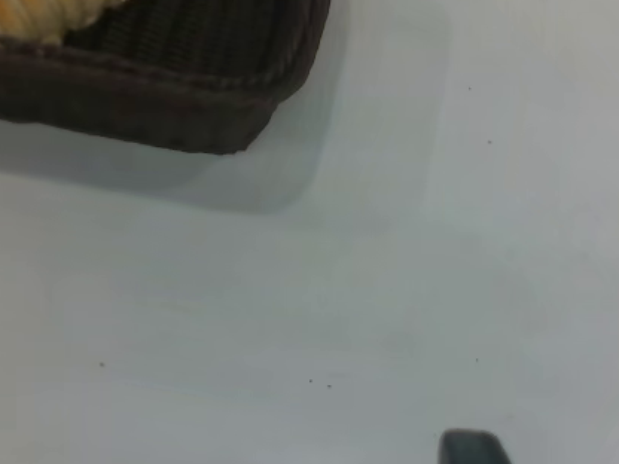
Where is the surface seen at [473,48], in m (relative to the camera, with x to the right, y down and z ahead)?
(0.103, -0.116, 0.580)

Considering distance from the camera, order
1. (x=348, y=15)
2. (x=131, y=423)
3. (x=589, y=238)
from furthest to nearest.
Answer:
(x=348, y=15)
(x=589, y=238)
(x=131, y=423)

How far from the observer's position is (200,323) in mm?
472

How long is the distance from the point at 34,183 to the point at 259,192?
0.417 ft

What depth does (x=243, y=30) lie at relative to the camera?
56.6 cm

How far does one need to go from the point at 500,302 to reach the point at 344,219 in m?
0.10

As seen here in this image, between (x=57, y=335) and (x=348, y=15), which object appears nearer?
(x=57, y=335)

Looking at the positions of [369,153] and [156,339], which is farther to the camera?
[369,153]

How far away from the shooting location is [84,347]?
0.46 m

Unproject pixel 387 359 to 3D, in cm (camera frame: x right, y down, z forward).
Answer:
(4.0, 6.6, 46.6)

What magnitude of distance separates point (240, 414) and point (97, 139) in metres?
0.19

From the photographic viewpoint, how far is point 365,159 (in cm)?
53.2

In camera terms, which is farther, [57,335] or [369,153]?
[369,153]

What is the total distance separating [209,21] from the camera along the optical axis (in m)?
0.57

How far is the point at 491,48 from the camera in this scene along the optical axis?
580mm

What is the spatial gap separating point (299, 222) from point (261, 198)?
1.06 inches

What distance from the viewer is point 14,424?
0.44 metres

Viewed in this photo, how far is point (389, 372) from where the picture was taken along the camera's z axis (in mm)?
462

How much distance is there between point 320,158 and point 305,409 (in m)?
0.16

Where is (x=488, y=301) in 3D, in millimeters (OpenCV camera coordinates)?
(96, 37, 486)

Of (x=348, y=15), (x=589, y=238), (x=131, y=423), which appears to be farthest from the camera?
(x=348, y=15)

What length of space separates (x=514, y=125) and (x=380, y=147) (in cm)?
8.3

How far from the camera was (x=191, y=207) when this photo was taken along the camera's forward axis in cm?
51.0
